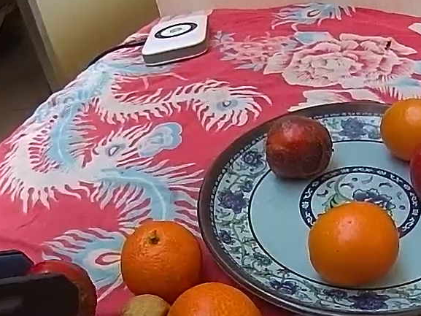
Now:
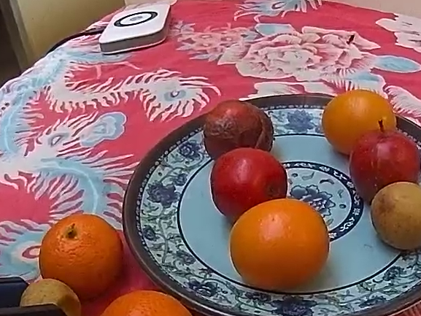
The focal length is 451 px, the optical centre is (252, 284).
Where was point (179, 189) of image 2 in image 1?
[247, 195]
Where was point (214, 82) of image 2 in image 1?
[264, 91]
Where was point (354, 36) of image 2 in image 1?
[391, 41]
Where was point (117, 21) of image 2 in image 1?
[157, 33]
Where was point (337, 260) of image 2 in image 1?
[403, 258]
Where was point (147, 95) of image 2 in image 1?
[199, 105]
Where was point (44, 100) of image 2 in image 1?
[94, 112]
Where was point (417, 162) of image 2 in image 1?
out of view
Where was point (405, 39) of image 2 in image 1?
out of view
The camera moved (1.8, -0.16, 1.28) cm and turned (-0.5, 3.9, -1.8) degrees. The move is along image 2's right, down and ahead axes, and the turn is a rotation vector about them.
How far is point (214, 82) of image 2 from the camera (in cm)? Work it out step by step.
Match in image 1: (264, 91)
Lens distortion: too large to triangulate
Estimated depth: about 28.6 cm
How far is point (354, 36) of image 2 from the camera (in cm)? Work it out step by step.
Match in image 1: (391, 41)
Lens distortion: too large to triangulate
Estimated depth: about 32.7 cm
